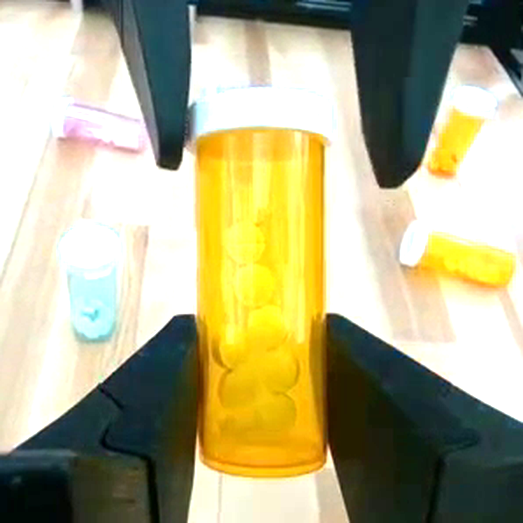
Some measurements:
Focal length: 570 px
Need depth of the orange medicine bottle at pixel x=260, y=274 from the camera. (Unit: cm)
I'd say 9.2 cm.
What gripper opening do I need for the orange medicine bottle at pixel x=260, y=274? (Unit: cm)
Best guess: 2.2 cm.
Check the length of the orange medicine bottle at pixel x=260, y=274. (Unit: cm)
Approximately 6.1 cm.
